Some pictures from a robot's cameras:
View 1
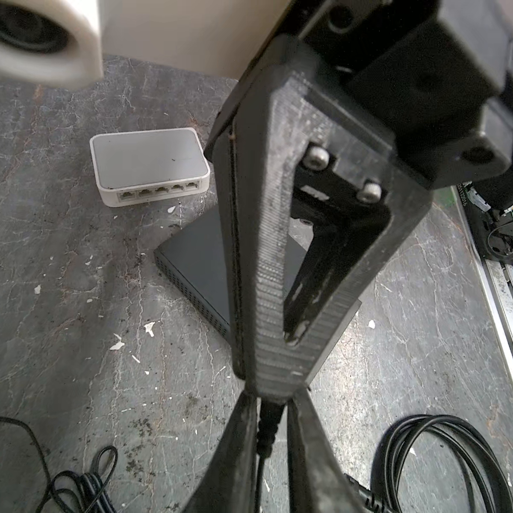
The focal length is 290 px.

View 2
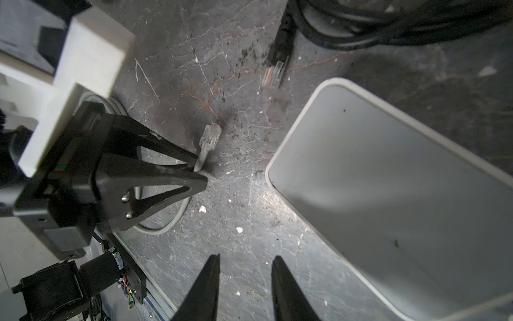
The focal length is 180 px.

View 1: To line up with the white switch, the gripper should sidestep left.
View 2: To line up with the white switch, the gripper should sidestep right.
